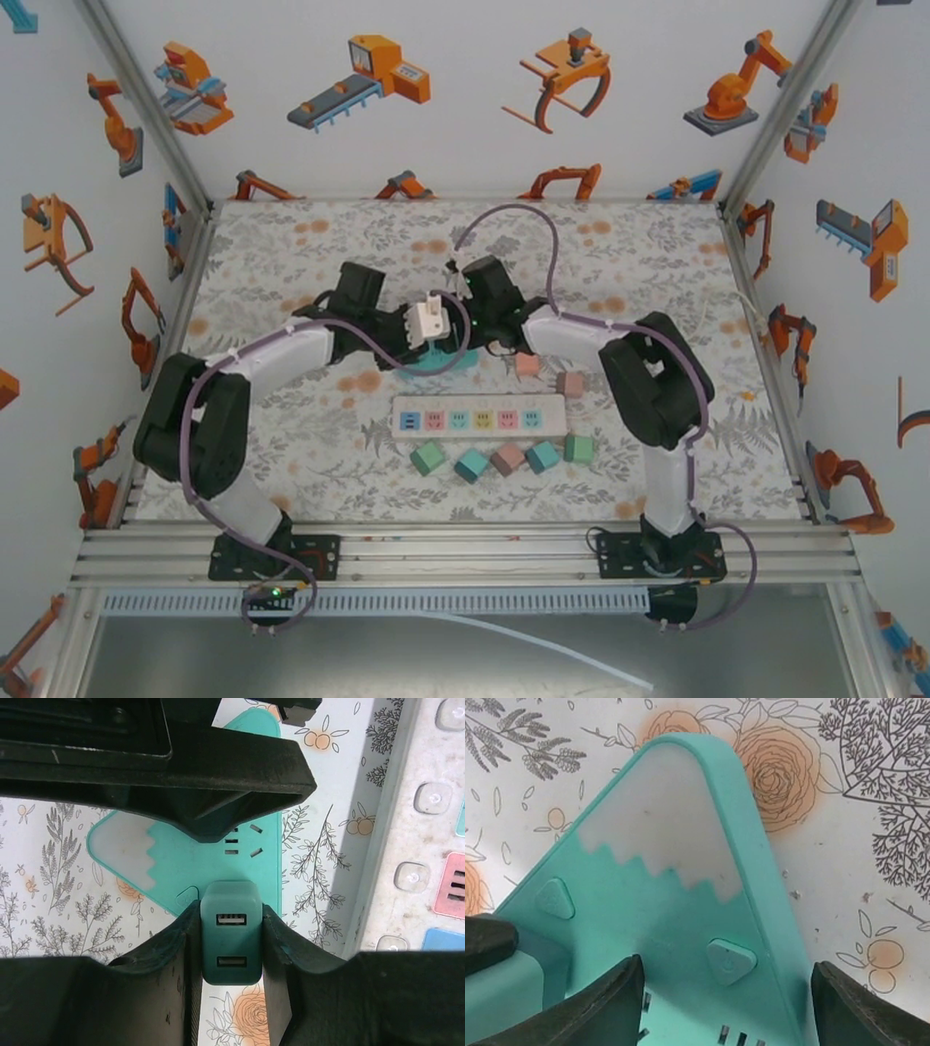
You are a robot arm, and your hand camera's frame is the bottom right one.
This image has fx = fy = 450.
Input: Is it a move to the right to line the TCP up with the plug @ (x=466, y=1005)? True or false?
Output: false
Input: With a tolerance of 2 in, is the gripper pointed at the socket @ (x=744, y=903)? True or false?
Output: true
